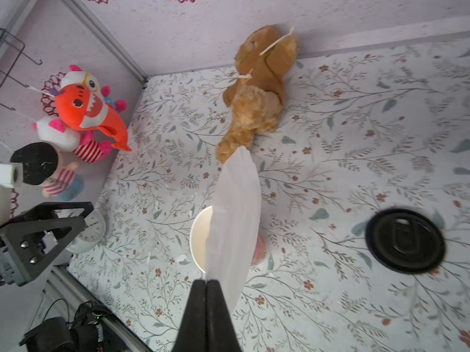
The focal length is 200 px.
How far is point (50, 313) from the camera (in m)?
0.64
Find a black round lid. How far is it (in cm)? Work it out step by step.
Pixel: (404, 240)
Edges: (397, 271), (412, 210)
Size in pixels = √((412 - 397)² + (271 - 210)²) = 63 px
Physical size ≈ 9.0 cm
Distance from the camera = focal length · physical size / size in pixels = 200 · 9.0 / 63 = 28.6 cm
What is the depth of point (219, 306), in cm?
7.6
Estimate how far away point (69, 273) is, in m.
0.67
